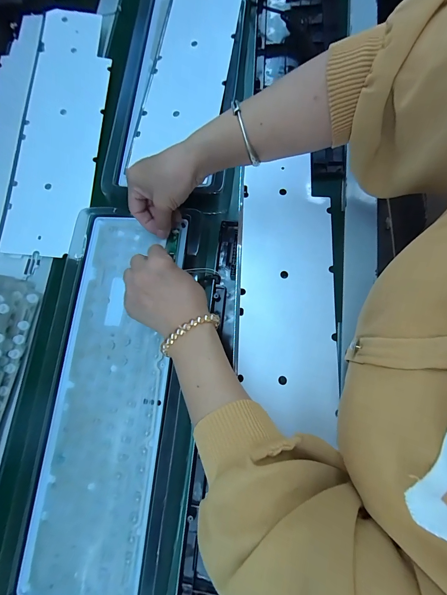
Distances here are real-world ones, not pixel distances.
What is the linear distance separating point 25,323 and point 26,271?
82mm

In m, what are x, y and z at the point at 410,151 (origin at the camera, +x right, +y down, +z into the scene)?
(0.149, -0.116, 0.224)

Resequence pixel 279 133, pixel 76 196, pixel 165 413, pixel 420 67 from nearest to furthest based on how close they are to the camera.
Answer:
pixel 420 67
pixel 279 133
pixel 165 413
pixel 76 196

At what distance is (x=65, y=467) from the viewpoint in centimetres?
31.5

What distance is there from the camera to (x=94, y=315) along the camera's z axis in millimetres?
354

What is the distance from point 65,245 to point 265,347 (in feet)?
1.060

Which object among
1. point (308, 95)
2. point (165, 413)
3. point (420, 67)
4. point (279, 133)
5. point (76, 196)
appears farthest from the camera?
point (76, 196)

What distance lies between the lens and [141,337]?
33.8 cm

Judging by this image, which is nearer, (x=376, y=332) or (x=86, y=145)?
(x=376, y=332)

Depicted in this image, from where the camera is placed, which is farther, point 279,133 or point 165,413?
point 165,413

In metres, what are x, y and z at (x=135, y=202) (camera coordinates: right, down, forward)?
(-0.103, -0.111, 0.331)

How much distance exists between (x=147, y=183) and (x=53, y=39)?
0.399 m

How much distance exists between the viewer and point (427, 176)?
0.246 metres

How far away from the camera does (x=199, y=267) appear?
35.2 centimetres

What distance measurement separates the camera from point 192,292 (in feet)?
0.912

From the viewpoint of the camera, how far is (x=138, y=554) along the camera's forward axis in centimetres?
28.1

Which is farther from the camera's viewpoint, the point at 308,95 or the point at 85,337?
the point at 85,337

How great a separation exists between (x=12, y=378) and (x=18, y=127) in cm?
37.9

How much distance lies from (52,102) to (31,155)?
3.63 inches

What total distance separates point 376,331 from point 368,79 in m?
0.197

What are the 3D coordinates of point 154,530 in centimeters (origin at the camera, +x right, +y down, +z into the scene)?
(-7.2, 24.4, 28.4)

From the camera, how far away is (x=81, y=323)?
353mm

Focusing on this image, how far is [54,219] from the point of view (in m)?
0.422
